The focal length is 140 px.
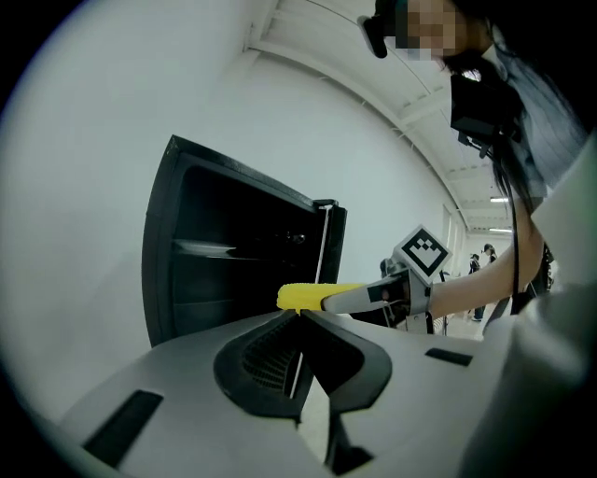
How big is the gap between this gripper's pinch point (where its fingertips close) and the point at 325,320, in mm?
27

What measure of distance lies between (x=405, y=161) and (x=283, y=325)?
7.888 ft

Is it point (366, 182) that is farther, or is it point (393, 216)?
point (393, 216)

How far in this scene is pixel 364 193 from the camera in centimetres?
126.0

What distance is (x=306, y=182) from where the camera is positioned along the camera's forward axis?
1032mm

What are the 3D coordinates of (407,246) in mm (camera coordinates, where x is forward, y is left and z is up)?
(158, -142, -10)

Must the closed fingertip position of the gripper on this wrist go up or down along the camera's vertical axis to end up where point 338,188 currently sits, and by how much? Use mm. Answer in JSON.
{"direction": "up", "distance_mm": 494}

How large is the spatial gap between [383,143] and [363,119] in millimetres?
381

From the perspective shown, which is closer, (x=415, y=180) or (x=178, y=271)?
(x=178, y=271)

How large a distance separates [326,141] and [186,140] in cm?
125.4

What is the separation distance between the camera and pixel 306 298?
0.633ft

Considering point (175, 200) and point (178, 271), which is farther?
point (178, 271)

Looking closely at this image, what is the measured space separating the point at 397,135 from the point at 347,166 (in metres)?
1.323

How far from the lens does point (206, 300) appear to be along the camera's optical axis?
1.438ft

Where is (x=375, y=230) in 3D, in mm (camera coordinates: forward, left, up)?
(1340, -785, 97)

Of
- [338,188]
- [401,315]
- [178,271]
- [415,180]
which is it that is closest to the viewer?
[401,315]

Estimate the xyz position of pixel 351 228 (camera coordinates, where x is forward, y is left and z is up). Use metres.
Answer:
(1.215, -0.468, 0.101)

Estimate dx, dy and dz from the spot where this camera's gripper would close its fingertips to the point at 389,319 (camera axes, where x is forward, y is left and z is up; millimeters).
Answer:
(74, -136, -75)

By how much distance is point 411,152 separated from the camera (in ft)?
5.404

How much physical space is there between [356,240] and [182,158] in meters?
1.310

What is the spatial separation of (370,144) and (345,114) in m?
0.424

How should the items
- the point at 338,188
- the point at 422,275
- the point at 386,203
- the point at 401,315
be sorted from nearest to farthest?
the point at 422,275 → the point at 401,315 → the point at 338,188 → the point at 386,203

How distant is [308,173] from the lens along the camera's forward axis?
1032mm

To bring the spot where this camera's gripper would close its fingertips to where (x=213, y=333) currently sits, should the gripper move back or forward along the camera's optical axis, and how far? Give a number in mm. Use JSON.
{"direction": "back", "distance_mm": 49}

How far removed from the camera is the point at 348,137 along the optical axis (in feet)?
3.827

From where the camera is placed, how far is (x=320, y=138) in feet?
3.463

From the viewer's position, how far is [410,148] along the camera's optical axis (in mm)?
1640
